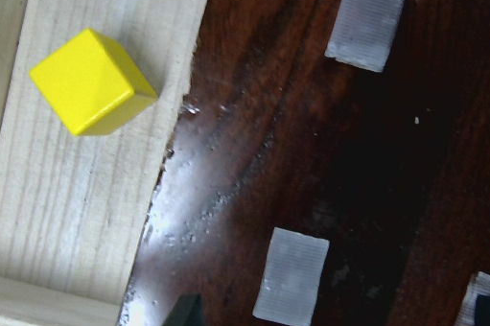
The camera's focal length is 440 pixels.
**What distance separates the small yellow block from the camera?
A: 14.0 centimeters
B: 27.4 centimeters**
B

**Ignore everything else; how wide is the small yellow block?
A: 11.1 centimeters
B: 6.1 centimeters**
B

